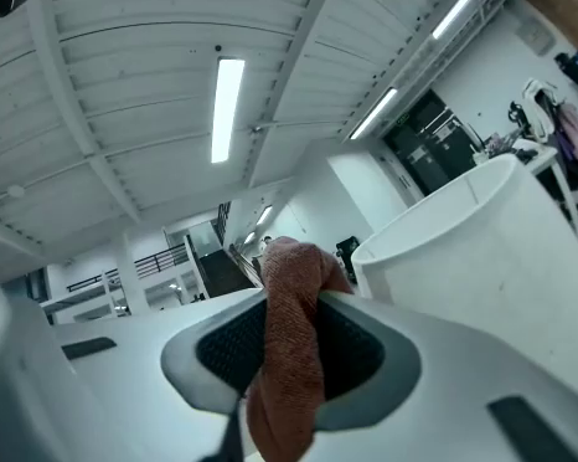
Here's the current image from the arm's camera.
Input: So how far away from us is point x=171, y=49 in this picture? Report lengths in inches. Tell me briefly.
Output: Point x=171, y=49 is at a depth of 36.0 inches.
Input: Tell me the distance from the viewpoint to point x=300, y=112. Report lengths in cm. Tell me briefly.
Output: The z-distance from the camera to point x=300, y=112 is 244.1 centimetres.
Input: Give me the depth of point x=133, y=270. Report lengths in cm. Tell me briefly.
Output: From the lens, point x=133, y=270 is about 240.8 centimetres away.
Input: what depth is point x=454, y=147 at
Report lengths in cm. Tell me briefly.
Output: The range from the camera to point x=454, y=147 is 304.3 centimetres.
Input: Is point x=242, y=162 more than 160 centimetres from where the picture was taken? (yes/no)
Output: yes
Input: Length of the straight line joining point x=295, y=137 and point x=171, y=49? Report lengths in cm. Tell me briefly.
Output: The vector from point x=295, y=137 to point x=171, y=49 has a length of 231.4 centimetres.
